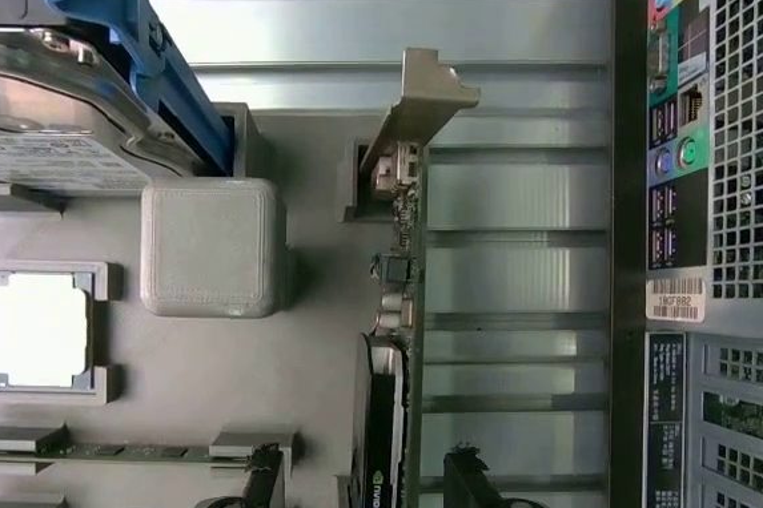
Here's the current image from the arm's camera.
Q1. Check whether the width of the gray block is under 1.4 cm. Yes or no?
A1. No.

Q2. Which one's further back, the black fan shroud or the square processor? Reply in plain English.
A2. The square processor is farther.

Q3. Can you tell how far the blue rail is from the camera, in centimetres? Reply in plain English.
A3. I'd estimate 10.5 cm.

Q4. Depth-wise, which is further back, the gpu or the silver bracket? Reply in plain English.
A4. That would be the gpu.

